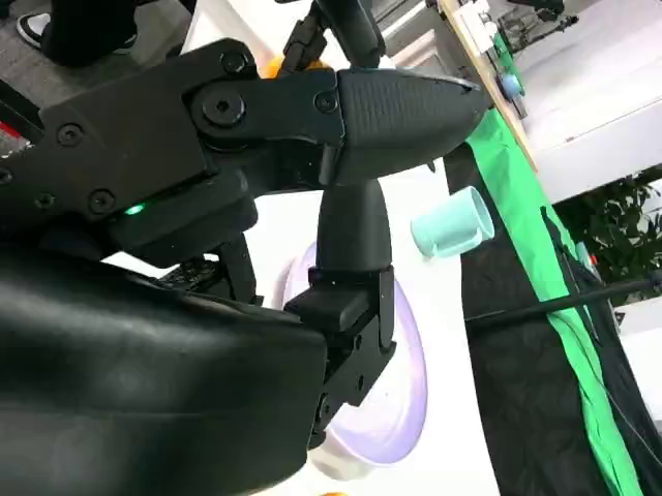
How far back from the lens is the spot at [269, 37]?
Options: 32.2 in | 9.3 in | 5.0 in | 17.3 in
17.3 in

